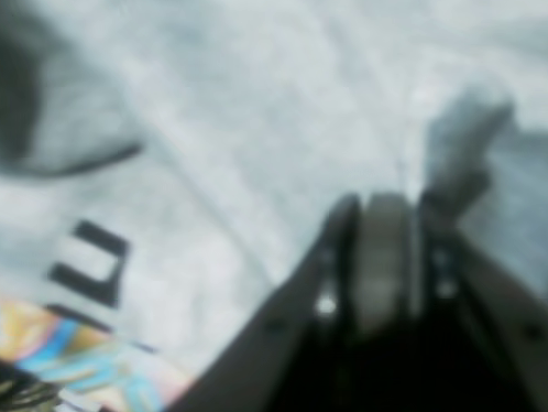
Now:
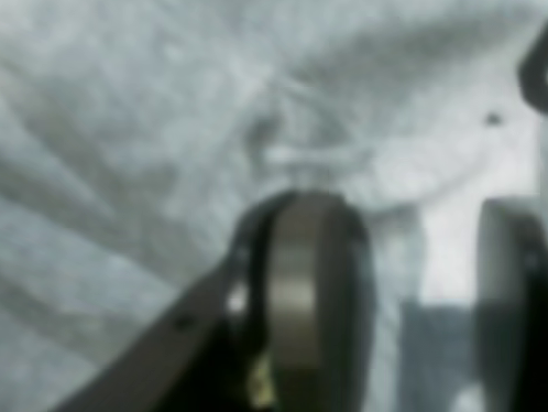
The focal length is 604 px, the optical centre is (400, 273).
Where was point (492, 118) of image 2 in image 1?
out of view
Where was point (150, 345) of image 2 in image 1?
on the gripper
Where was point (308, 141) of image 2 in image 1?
out of view
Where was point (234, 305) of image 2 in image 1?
on the gripper
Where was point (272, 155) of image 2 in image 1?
out of view
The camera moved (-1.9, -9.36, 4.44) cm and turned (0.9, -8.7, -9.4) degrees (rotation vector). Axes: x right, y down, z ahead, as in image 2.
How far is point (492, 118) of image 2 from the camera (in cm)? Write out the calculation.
In image 1: out of view, so can't triangulate
Depth by eye ≈ 11.9 cm
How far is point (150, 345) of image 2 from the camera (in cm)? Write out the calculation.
In image 1: it moves with the camera, so can't triangulate
Depth by eye ≈ 7.9 cm
